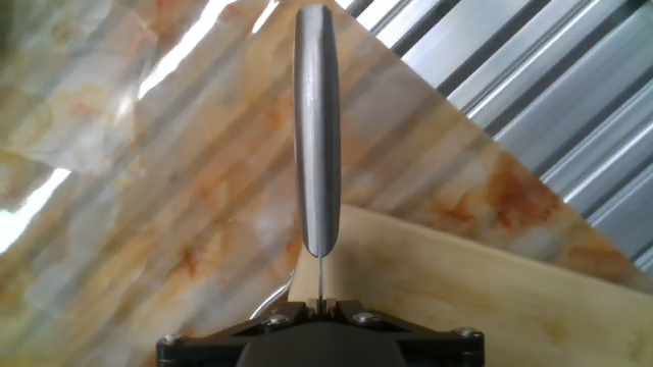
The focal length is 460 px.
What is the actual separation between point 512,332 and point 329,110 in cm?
20.2

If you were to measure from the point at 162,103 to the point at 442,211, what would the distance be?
0.206 m

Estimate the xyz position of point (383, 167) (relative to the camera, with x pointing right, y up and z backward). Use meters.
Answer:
(0.035, 0.008, -0.304)

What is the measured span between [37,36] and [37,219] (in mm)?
134

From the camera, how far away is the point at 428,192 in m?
0.301

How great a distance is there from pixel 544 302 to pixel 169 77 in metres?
0.283

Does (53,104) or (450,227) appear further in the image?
(53,104)

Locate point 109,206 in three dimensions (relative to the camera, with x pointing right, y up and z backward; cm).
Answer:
(-15.7, -1.9, -33.1)

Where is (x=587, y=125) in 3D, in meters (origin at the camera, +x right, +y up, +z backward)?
(0.161, 0.033, -0.289)

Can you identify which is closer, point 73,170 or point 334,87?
point 334,87

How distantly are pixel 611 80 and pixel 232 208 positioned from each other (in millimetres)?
257

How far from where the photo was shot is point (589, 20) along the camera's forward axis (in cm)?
28.7

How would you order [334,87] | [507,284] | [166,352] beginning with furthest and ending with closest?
[507,284]
[334,87]
[166,352]

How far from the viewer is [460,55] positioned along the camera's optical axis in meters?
0.298

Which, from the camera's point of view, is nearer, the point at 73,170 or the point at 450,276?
the point at 450,276

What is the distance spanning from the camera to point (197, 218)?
12.68 inches

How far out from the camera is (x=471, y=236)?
29.7cm

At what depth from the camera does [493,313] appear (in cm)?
27.8

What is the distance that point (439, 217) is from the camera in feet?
0.983

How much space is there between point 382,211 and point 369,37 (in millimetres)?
115

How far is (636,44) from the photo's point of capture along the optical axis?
0.284 metres

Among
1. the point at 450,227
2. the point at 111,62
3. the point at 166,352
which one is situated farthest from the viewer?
the point at 111,62

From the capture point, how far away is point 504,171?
11.59 inches
